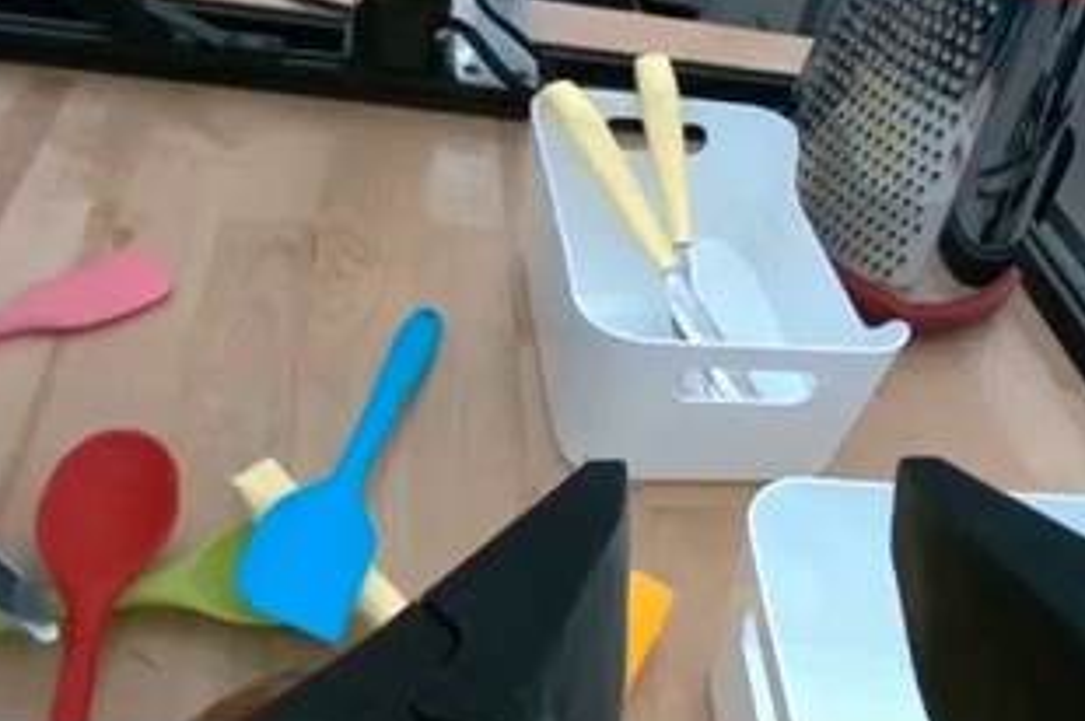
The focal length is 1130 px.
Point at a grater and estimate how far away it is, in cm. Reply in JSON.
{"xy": [936, 78], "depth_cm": 54.2}
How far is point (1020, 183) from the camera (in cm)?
57.1
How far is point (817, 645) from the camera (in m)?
0.405
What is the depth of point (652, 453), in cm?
45.9
